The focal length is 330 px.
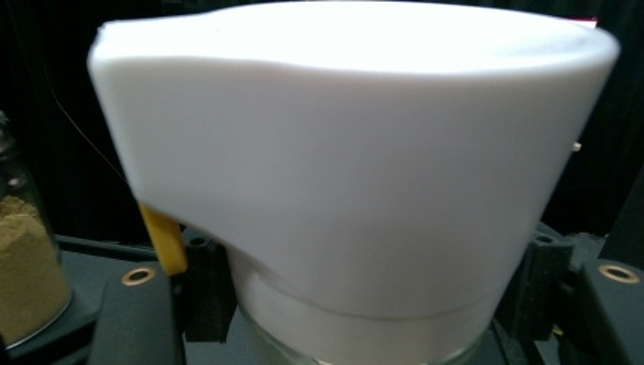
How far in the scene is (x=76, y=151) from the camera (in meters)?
1.154

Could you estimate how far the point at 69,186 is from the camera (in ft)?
3.657

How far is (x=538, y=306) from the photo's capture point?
7.8 centimetres

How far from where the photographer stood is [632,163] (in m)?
1.571

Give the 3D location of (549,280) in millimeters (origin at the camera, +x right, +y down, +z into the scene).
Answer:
(53, 23, 76)

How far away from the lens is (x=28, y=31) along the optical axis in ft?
3.089

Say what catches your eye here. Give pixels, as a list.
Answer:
- capped container (357, 175)

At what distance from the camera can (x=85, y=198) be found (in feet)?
3.946

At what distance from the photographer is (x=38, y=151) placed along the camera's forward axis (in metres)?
1.040

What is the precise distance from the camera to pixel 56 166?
106.7 cm

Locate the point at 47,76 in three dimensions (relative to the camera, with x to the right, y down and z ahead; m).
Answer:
(-0.850, -0.327, 1.018)
